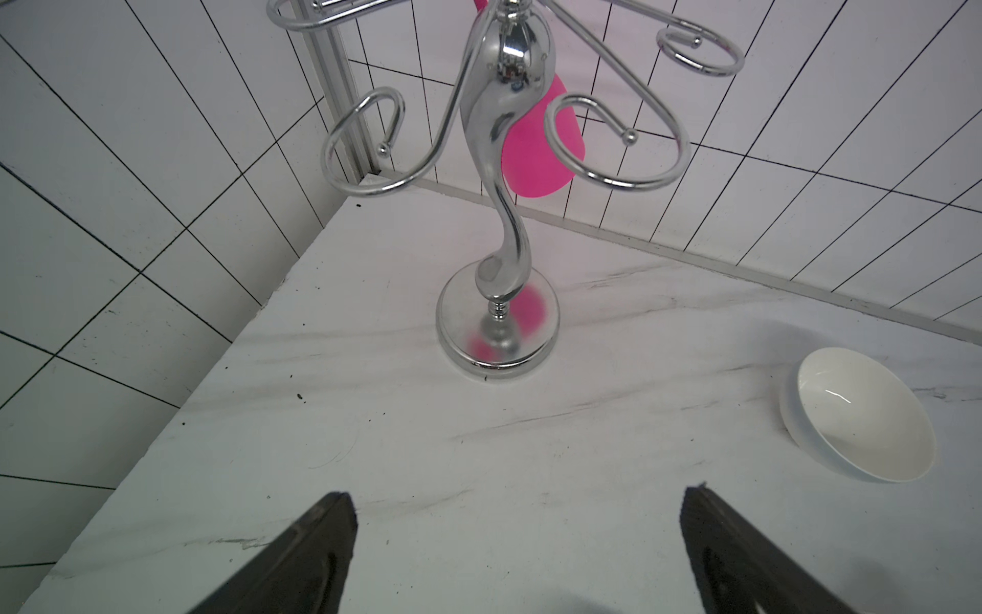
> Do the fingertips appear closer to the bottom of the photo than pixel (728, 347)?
yes
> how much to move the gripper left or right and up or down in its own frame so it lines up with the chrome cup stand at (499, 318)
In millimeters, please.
7 to the left and 98 down
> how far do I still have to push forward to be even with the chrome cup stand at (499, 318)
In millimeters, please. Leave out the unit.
281
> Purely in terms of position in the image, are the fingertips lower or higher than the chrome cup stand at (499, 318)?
lower
